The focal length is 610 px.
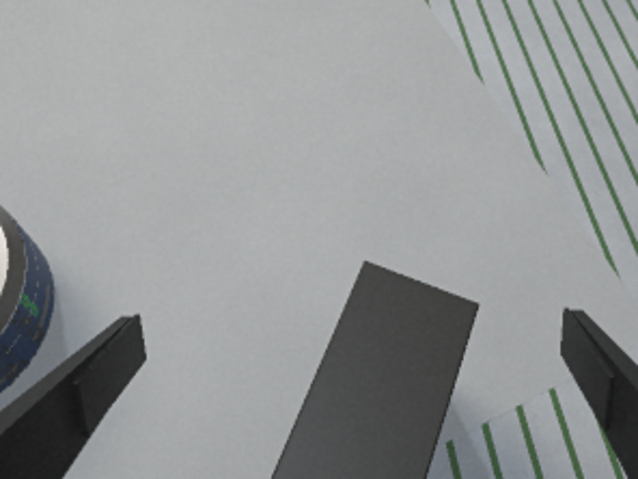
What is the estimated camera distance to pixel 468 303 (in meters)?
0.169

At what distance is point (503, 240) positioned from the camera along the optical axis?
0.850 ft

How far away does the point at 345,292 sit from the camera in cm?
24.8

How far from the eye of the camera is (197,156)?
0.278m

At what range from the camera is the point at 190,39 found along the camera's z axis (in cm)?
31.1

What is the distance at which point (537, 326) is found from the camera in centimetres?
24.1

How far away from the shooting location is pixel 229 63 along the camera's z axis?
0.997ft

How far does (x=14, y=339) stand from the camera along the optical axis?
0.215m
